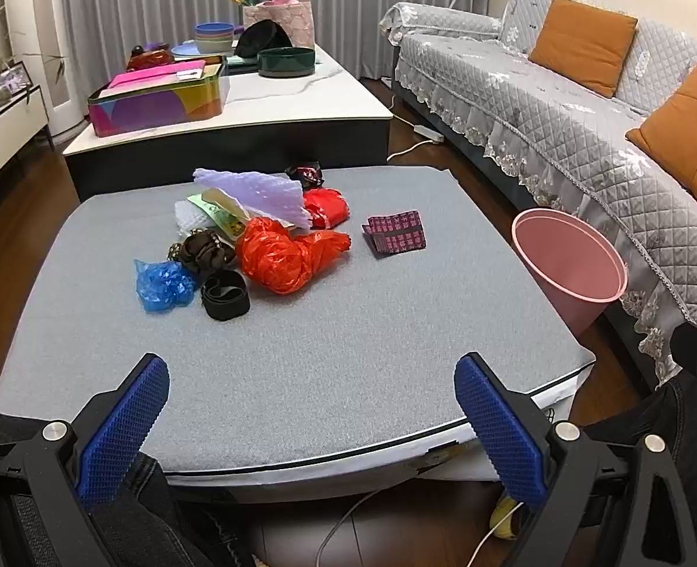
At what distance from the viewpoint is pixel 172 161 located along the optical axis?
1.721 ft

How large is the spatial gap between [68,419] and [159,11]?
2348mm

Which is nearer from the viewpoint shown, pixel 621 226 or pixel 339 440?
pixel 339 440

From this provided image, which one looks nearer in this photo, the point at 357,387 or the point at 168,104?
the point at 357,387

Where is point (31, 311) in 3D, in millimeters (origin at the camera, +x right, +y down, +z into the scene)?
(-412, 49, 336)

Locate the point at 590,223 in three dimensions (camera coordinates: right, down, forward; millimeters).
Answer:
(597, -131, 728)

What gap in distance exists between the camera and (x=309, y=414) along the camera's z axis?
30.7 centimetres

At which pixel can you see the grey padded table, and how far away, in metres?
(313, 359), 0.348 metres

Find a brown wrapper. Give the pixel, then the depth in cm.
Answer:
[202,250], 37.3 cm

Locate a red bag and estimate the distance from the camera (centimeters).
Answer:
(328, 208), 48.6 centimeters

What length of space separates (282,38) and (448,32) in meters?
1.299

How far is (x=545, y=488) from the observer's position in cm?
6.0

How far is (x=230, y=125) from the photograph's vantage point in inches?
20.12

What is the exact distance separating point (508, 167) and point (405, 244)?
2.394 feet

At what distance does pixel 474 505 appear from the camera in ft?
1.644

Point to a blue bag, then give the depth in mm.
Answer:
[161, 286], 358 mm

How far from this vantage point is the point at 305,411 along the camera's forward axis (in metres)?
0.308

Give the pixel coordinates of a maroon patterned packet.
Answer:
(398, 234)

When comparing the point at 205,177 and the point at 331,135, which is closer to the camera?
the point at 205,177

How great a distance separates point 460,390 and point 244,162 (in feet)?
1.806

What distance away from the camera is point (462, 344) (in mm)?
370

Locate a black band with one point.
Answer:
[225, 296]

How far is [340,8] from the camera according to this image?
5.914 feet
